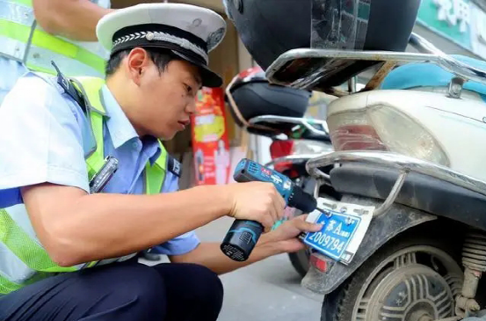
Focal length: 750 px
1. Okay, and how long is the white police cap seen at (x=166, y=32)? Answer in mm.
I'd say 267 mm.
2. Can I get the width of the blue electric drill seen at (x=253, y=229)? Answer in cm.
Maybe 17.0 cm.
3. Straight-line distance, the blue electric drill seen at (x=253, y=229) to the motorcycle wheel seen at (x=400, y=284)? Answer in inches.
My estimate is 13.4 in.
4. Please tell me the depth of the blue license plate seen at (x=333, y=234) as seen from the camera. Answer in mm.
I'd say 1540 mm.
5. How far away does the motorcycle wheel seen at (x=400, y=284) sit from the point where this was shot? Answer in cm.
Approximately 154.0 cm.
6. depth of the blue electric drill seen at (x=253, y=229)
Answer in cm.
About 144.9 cm.
